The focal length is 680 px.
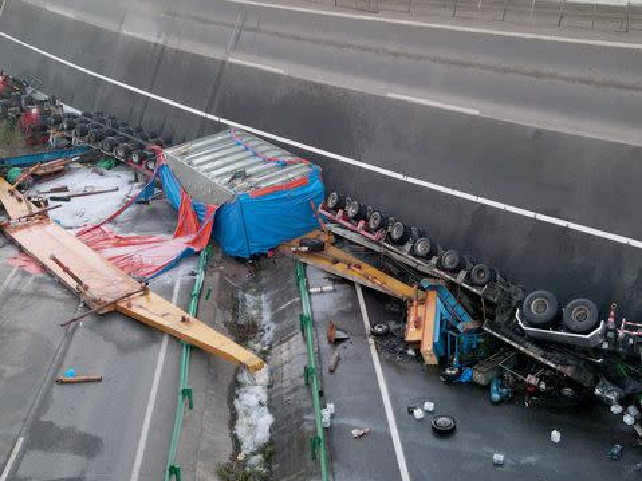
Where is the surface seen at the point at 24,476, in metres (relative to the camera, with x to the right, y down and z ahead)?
(-5.15, 4.10, 12.78)

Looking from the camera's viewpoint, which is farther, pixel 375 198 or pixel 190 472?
pixel 375 198

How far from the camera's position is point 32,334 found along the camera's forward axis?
16823mm

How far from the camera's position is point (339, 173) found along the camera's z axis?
20980mm

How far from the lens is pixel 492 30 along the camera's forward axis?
67.5ft

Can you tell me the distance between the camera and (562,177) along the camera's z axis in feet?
54.3

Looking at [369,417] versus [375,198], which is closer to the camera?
[369,417]

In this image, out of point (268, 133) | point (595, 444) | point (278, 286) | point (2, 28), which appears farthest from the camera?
point (2, 28)

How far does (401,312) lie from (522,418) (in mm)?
4411

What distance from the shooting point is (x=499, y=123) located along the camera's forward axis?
725 inches

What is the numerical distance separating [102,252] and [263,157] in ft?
17.2

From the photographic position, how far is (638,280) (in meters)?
14.4

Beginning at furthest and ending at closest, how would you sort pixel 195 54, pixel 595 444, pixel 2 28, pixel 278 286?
pixel 2 28
pixel 195 54
pixel 278 286
pixel 595 444

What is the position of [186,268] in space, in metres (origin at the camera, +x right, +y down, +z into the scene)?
(-3.64, 0.75, 19.23)

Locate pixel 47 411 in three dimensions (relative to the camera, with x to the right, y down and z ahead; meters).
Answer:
(-5.36, 3.36, 14.30)

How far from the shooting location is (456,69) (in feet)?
67.2

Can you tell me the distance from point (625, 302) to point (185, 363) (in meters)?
9.52

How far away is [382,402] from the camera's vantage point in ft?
46.3

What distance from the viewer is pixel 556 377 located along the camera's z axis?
13.8 m

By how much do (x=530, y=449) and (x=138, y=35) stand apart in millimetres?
27682

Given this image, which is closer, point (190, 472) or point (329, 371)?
point (190, 472)

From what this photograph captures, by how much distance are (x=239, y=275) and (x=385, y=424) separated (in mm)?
7166

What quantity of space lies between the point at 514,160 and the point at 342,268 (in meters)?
5.36
